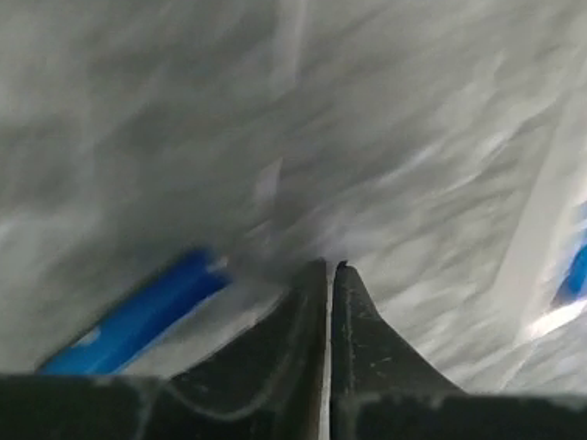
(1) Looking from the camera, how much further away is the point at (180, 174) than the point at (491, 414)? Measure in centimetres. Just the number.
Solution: 8
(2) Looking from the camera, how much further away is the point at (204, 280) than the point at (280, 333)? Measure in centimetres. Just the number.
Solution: 3
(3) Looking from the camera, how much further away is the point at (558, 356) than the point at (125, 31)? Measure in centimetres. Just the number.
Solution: 18
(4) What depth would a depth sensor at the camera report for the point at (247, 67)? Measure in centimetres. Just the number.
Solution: 11
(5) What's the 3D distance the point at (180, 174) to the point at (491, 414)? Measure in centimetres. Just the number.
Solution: 9
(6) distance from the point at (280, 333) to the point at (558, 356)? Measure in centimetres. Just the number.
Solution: 22
